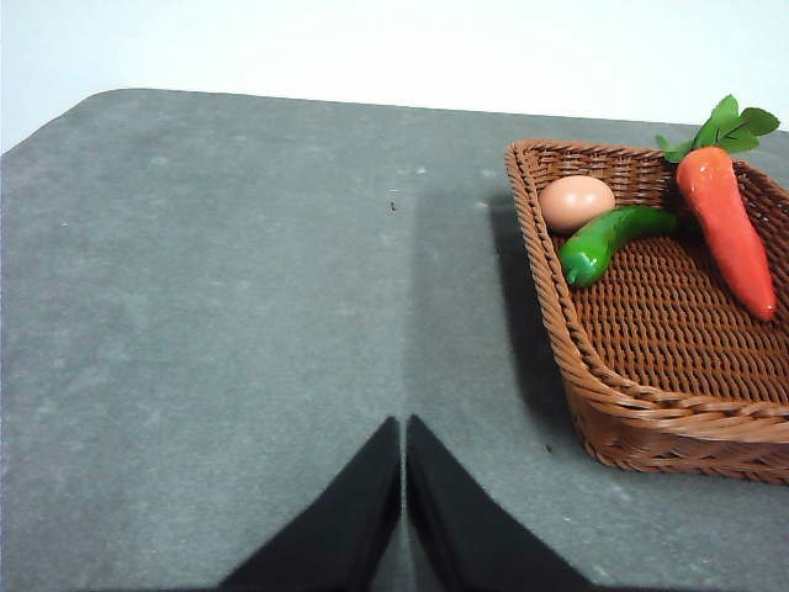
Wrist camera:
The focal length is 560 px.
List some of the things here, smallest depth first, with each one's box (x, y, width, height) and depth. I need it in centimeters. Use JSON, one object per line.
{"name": "brown wicker basket", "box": [505, 139, 284, 344], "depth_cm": 30.5}
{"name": "green chili pepper", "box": [560, 206, 118, 80], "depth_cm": 34.5}
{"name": "red carrot", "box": [657, 95, 121, 226], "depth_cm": 39.3}
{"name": "brown egg", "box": [539, 175, 76, 59], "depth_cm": 40.2}

